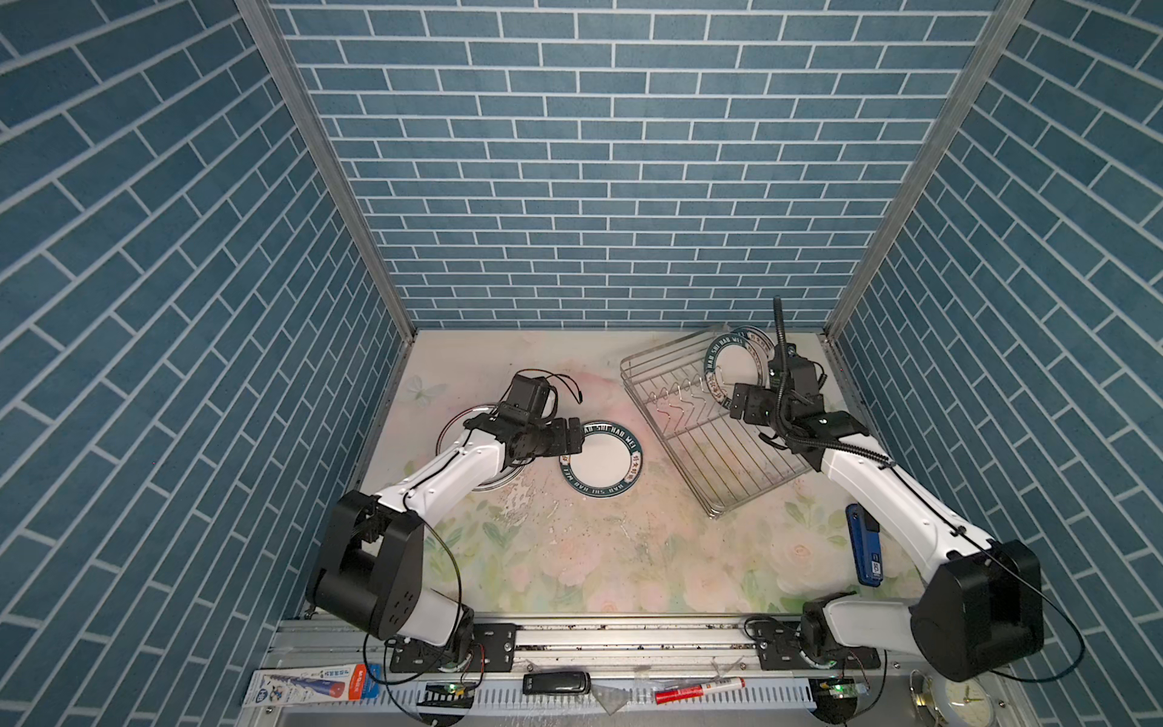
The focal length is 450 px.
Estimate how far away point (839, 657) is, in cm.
69.0
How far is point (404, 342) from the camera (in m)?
1.268
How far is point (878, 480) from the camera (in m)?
0.515
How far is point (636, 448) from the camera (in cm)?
97.9
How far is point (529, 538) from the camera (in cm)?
87.3
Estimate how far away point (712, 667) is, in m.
0.741
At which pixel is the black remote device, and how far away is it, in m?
(550, 681), 0.738 m
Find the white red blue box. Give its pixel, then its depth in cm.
(355, 677), 71.0 cm
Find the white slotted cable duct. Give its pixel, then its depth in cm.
(782, 693), 71.9 cm
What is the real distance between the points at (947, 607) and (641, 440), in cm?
63.3
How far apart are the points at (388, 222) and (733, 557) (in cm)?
102.4
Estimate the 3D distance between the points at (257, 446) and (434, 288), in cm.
57.0
